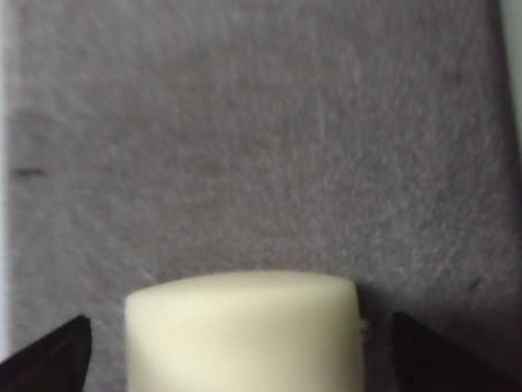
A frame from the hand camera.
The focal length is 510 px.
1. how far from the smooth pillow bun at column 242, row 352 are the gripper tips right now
0.9 centimetres
